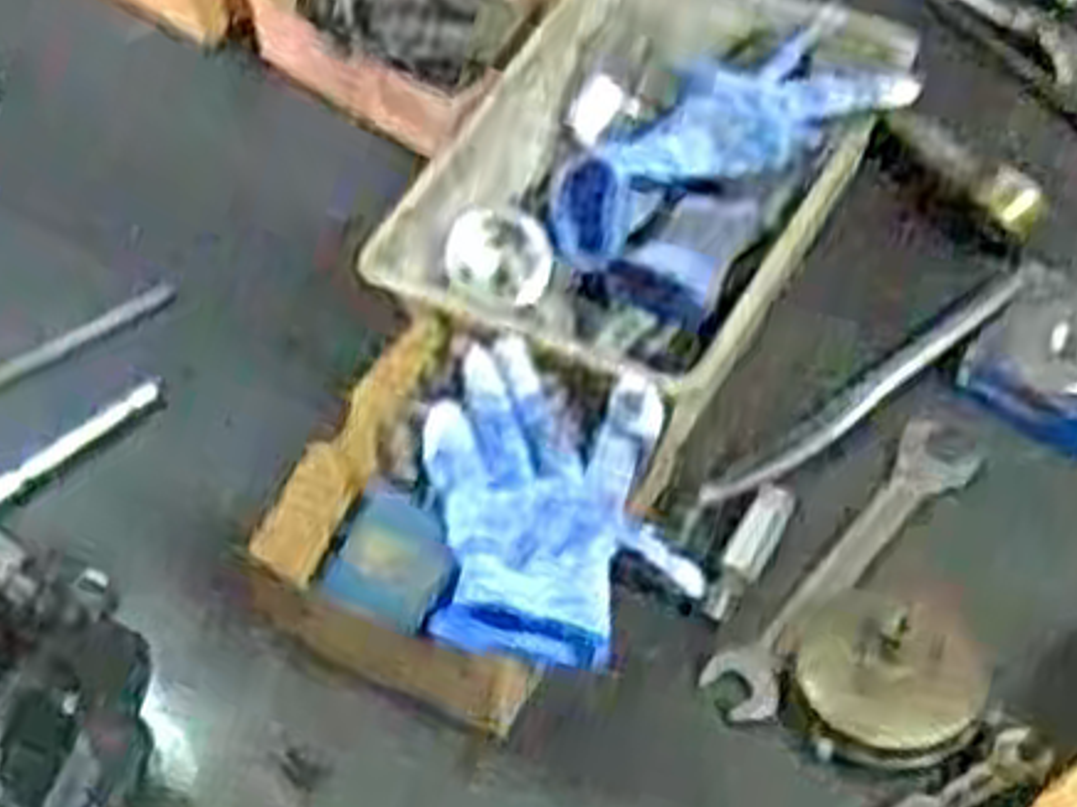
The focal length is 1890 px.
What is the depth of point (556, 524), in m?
0.754
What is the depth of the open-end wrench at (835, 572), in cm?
79.9
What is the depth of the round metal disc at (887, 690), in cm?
75.4
